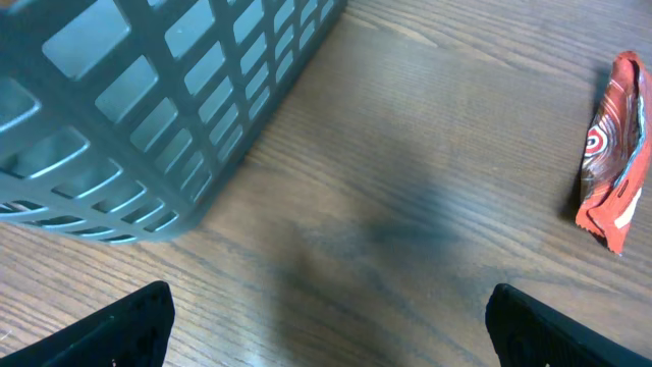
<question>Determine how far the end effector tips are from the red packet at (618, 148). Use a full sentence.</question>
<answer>The Euclidean distance from the gripper fingertips to the red packet at (618, 148) is 262 millimetres.</answer>
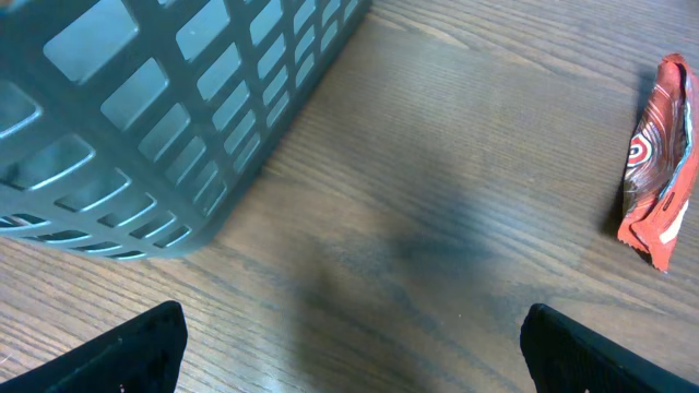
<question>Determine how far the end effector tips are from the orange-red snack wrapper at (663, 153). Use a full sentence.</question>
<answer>The Euclidean distance from the gripper fingertips to the orange-red snack wrapper at (663, 153) is 272 millimetres.</answer>
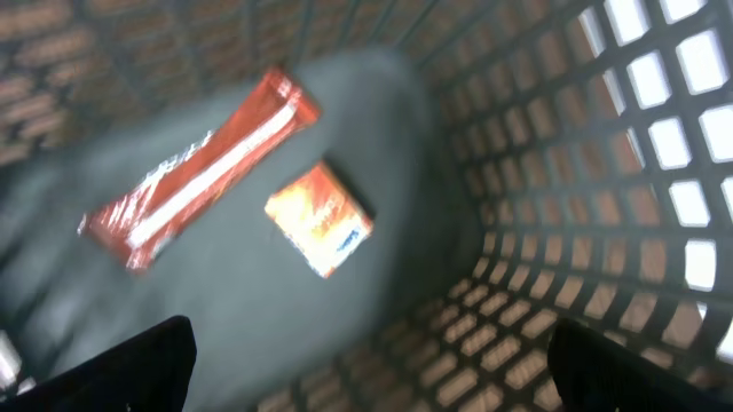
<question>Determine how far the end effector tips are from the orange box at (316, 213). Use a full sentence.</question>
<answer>The Euclidean distance from the gripper fingertips to the orange box at (316, 213) is 199 millimetres.</answer>
